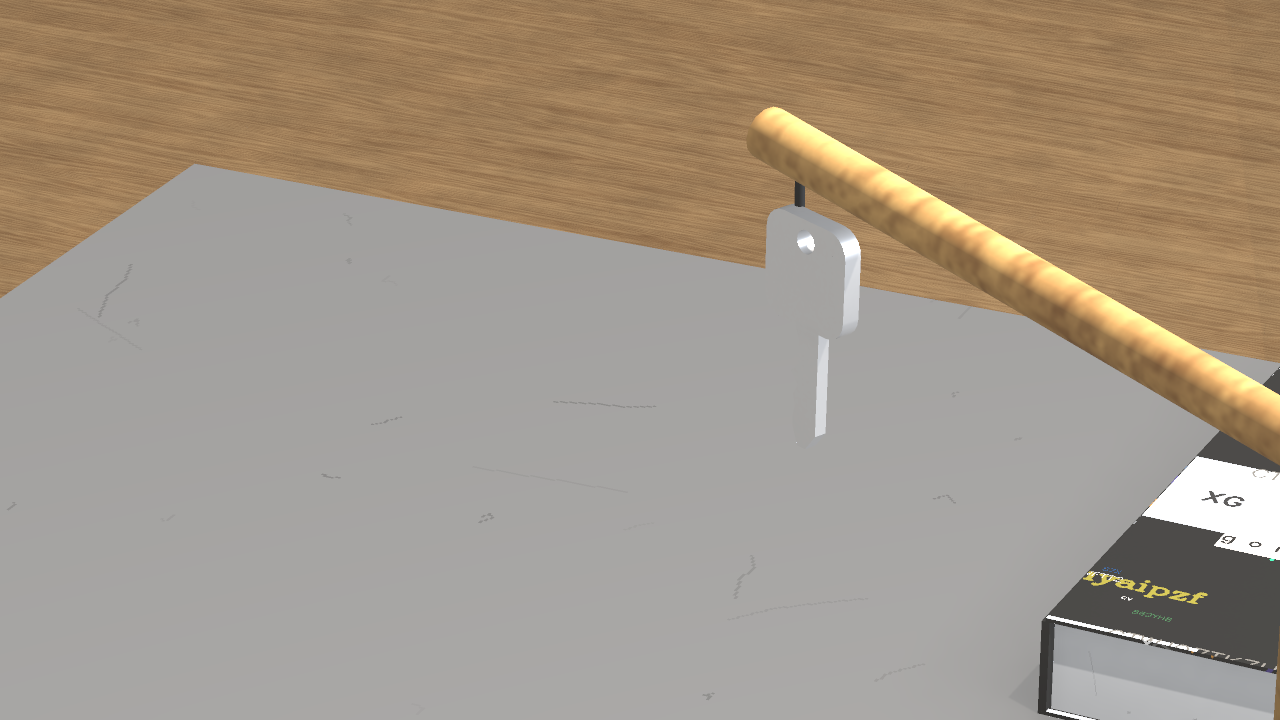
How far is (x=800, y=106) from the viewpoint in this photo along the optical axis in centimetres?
387.9

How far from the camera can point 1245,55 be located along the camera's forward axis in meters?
3.986

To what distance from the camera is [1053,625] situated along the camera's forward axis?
114.0 cm

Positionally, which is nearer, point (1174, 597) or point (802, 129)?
point (802, 129)

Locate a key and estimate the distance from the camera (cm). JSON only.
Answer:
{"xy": [812, 301], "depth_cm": 78.1}

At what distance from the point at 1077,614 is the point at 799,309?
0.368 m

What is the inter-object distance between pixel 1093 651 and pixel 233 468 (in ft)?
0.809

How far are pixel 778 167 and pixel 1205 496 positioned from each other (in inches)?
17.23

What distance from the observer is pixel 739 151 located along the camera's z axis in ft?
12.443

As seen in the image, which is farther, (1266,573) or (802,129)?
(1266,573)

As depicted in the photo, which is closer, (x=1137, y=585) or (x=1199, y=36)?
(x=1137, y=585)

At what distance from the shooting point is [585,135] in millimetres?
3821

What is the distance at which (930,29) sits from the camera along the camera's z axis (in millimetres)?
4036

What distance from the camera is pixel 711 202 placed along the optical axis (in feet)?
12.138

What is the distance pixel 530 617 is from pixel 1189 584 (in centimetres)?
15.8

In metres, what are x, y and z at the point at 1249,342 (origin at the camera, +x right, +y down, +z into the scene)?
(0.426, -0.012, 3.472)

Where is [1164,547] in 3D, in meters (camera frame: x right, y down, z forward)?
(0.123, 0.044, 1.170)

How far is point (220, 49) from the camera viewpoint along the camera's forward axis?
3.986 metres
